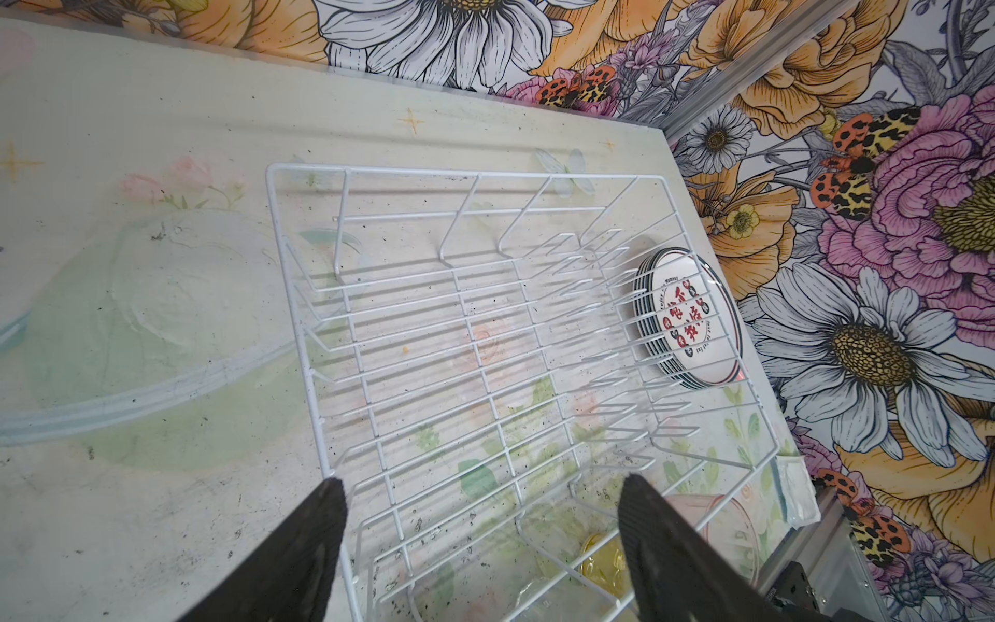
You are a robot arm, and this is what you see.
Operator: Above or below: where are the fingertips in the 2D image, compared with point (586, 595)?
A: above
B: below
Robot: A
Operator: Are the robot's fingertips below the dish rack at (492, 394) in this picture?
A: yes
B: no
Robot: A
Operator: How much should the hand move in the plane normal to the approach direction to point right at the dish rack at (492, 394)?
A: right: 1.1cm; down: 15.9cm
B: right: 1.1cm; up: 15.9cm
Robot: A
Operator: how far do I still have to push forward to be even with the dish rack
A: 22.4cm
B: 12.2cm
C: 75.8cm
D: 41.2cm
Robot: A
